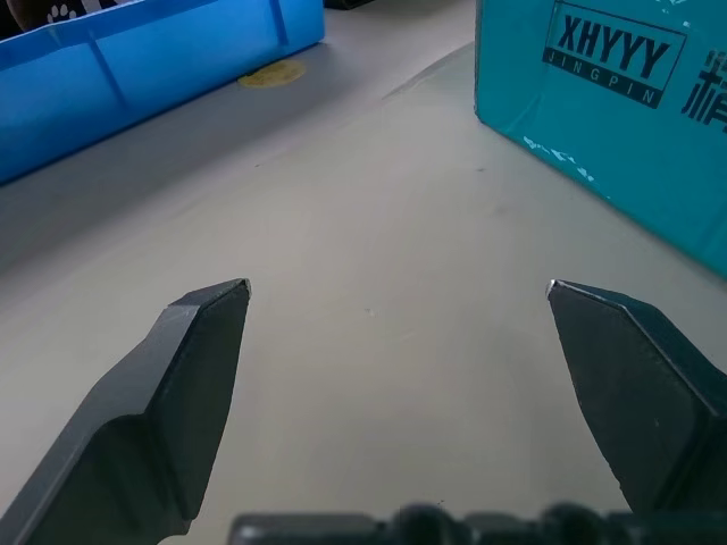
depth of the surface at (x=506, y=38) ... 189 mm.
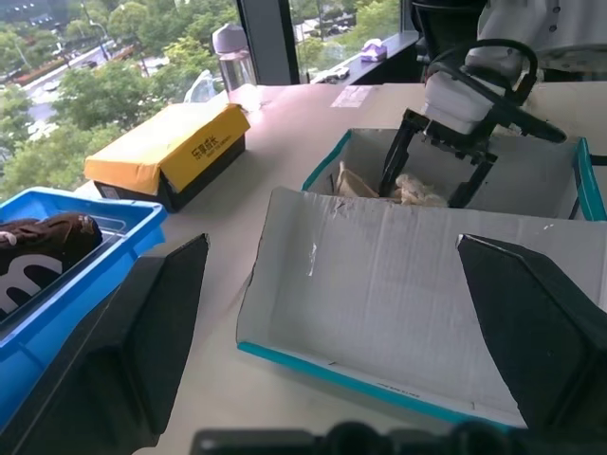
depth of the surface at (x=286, y=315) ... 284 mm.
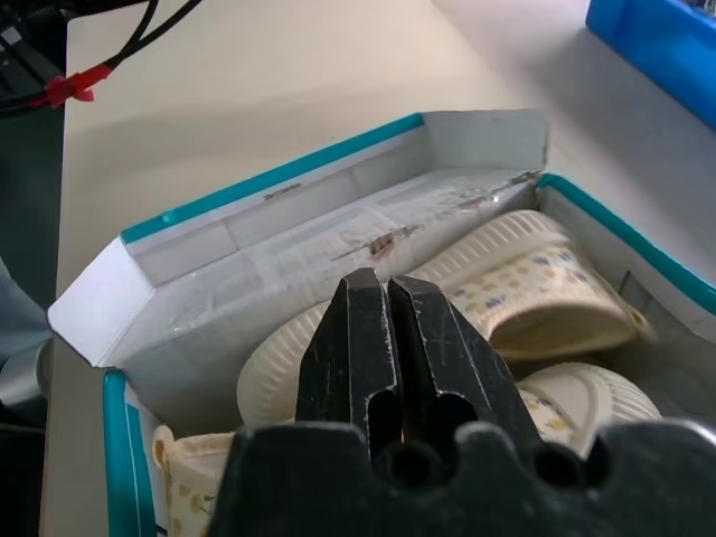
depth of the surface at (x=611, y=26) ... 396 mm.
